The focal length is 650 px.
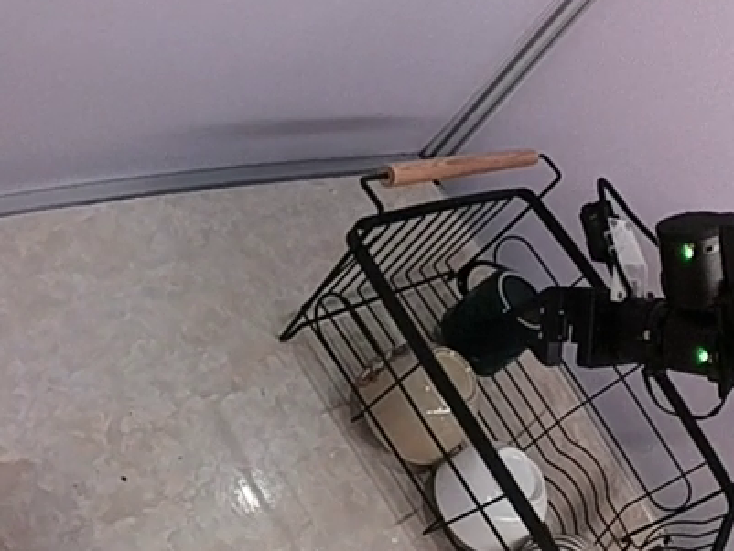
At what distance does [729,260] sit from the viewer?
0.42 metres

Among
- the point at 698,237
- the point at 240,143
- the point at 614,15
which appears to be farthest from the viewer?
the point at 614,15

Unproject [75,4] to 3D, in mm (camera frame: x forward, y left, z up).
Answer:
(413, 209, 202)

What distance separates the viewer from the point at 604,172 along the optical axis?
0.81m

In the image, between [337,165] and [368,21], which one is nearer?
[368,21]

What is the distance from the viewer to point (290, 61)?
2.014 feet

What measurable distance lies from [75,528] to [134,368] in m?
0.14

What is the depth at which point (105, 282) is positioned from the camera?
518mm

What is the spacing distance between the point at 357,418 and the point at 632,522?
1.324 feet

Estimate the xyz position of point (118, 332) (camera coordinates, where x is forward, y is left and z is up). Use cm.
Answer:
(49.9, 20.3, -4.5)

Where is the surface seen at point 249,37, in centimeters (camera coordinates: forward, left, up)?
(55.2, 10.4, 21.6)

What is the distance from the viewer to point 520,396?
719mm

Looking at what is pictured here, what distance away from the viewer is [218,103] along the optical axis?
0.60m

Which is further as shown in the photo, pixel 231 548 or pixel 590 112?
pixel 590 112

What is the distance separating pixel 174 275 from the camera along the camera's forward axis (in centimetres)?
56.5

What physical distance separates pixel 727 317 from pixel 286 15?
0.45m

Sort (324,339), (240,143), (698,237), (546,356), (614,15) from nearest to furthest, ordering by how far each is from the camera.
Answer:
1. (698,237)
2. (546,356)
3. (324,339)
4. (240,143)
5. (614,15)

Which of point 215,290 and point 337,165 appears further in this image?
point 337,165

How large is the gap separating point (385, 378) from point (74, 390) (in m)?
0.26

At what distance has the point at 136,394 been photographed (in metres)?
0.48

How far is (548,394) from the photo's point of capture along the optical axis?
2.446 ft

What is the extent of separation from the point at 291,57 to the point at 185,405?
0.34m

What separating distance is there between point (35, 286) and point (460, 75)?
1.929 feet
